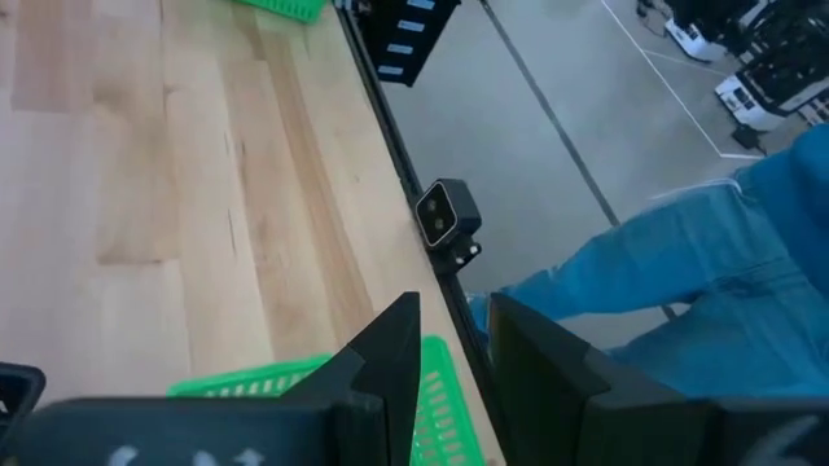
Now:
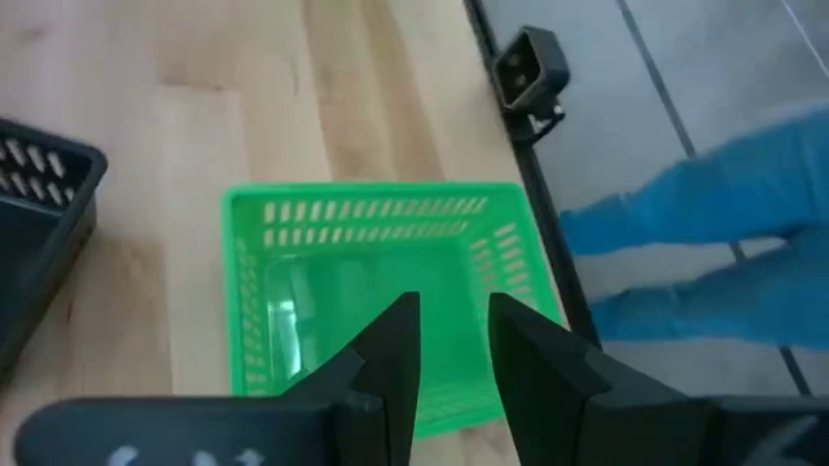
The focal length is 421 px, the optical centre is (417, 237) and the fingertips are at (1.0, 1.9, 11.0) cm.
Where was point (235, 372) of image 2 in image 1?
out of view
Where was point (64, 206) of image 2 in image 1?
[5, 417]
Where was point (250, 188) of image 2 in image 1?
[193, 383]
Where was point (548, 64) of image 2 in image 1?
[461, 212]
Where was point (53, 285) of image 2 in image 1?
out of view
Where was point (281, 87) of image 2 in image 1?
[220, 247]
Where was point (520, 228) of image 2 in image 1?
[445, 380]
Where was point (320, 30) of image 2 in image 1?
[256, 187]
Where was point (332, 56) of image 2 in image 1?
[267, 209]
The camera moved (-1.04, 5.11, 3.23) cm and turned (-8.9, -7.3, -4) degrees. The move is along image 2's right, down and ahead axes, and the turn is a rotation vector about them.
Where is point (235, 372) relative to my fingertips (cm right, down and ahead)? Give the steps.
Same point in image 1: out of view, so can't triangulate
Estimated depth ≈ 15.3 cm
Right of the camera = (x - centre x) * depth / focal length = (235 - 417) * 15.3 / 421 = -6.6 cm
Down from the camera = (y - centre y) * depth / focal length = (372 - 237) * 15.3 / 421 = 4.9 cm
From the fingertips = (right, down, depth) - fingertips = (-6.6, 4.9, 15.3) - (1.0, 1.9, 11.0) = (-7.6, 3.0, 4.3) cm
Between the fingers? no
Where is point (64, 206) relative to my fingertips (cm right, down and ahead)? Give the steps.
Same point in image 1: (5, 417)
Lens distortion: small
Corrected for the turn = (5, 417) rotated by (8.9, 7.3, 4) degrees = (106, 307)
Shift in y = 307 - 206 = 101 px
Pixels from centre = 307 - 237 = 70 px
Depth = (focal length * move down - pixels from centre * move ahead) / shift = (421 * 5.11 - 70 * 3.23) / 101 = (2151.31 - 226.1) / 101 = 1925.21 / 101 = 19.1 cm
Right of the camera ≈ -16.3 cm
Down from the camera ≈ -1.4 cm
From the fingertips = (right, down, depth) - fingertips = (-16.3, -1.4, 19.1) - (1.0, 1.9, 11.0) = (-17.3, -3.3, 8.1) cm
Between the fingers? no
